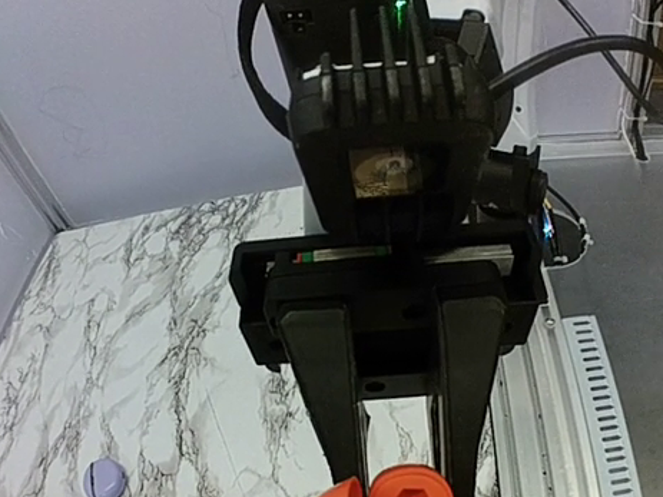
In camera coordinates, the point at <15, 333> has a depth of 646 millimeters.
The z-distance from the camera to the point at <159, 311> is 601 millimeters.
The point at <162, 477> and the point at <380, 112> are 474 millimeters apart.
Comparing the point at <380, 112> and the point at <162, 477>, the more distant object is the point at <162, 477>.
The estimated distance from the point at <121, 272> to the point at <33, 188> is 303 millimeters.
